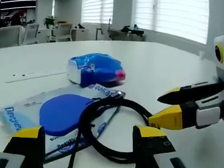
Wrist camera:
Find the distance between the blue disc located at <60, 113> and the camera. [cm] 18.6 centimeters
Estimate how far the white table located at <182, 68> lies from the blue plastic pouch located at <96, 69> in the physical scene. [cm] 54.2 centimeters
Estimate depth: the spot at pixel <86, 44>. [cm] 84.7 centimeters
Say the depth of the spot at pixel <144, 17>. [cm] 228.0 centimeters
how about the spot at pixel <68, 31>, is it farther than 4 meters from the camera no
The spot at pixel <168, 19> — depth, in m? 1.908 meters
